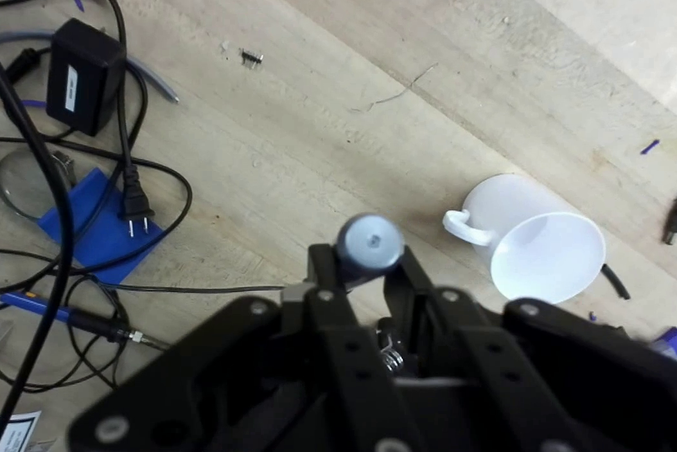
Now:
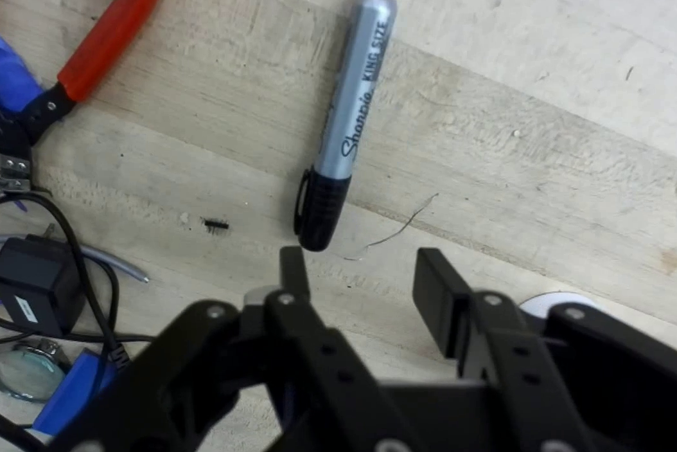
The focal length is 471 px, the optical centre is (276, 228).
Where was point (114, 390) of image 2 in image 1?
on the gripper
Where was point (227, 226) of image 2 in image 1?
[260, 62]
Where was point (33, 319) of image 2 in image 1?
[71, 106]
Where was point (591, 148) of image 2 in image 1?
[556, 45]
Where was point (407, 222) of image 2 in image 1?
[408, 86]
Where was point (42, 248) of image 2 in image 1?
[100, 35]
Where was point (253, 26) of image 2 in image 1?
out of view
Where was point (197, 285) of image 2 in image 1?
[218, 118]
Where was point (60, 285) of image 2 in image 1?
[112, 67]
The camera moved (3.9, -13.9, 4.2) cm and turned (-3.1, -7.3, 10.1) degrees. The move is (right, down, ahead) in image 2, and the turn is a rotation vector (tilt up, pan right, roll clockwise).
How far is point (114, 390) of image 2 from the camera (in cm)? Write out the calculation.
In image 1: it moves with the camera, so can't triangulate
Depth by eye: about 9.1 cm
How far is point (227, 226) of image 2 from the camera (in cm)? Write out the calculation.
In image 1: (260, 62)
Lens distortion: small
Corrected for the turn = (260, 62) rotated by (3.1, 7.3, -10.1) degrees = (288, 33)
Parallax in y = 33 - 226 = -193 px
Pixels from centre = 33 - 228 = -195 px
Depth = (focal length * move down - pixels from centre * move ahead) / parallax = (471 * (-13.9) - (-195) * 4.2) / (-193) = (-6546.9 - (-819)) / (-193) = -5727.9 / (-193) = 29.7 cm
